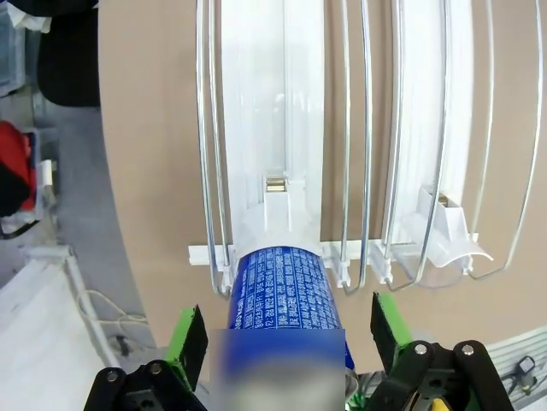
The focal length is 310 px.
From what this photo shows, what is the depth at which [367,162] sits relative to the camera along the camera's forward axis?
0.211m

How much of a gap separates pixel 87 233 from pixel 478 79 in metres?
1.466

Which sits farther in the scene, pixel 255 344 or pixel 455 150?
pixel 455 150

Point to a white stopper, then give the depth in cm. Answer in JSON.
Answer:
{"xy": [444, 224], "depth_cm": 18.2}

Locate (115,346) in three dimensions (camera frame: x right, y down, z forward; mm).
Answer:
(-892, 767, 1483)

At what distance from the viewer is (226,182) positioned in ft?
0.707

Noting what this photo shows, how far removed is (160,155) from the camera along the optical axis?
210mm

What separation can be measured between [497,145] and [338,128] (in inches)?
5.62

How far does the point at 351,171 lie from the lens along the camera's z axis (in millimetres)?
214

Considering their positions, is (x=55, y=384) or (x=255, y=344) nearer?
(x=255, y=344)

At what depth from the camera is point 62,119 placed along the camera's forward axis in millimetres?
1055

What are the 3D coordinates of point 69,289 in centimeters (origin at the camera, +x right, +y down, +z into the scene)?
(-102.5, 39.8, 129.1)

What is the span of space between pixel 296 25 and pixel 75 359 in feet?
5.643

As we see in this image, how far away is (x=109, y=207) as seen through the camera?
119.3 centimetres

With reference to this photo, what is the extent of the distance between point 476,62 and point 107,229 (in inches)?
54.61

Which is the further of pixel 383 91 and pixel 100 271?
pixel 100 271

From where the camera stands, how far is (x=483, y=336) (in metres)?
0.292

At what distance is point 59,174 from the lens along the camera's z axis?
3.739 ft
